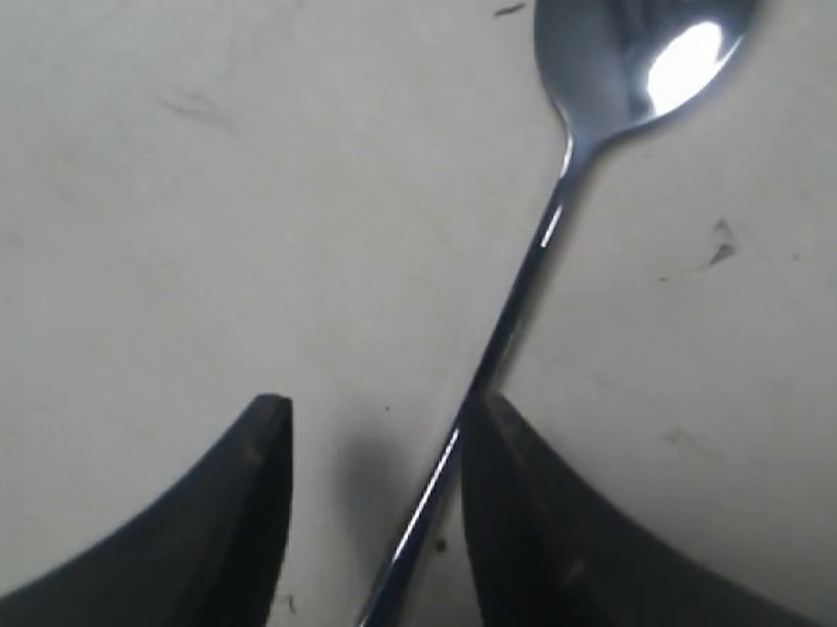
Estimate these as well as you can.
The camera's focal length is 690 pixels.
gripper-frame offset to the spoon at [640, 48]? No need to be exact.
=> 44 millimetres right, 64 millimetres up, 20 millimetres forward
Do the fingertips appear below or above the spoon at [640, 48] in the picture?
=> below
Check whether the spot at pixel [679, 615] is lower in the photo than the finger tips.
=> yes
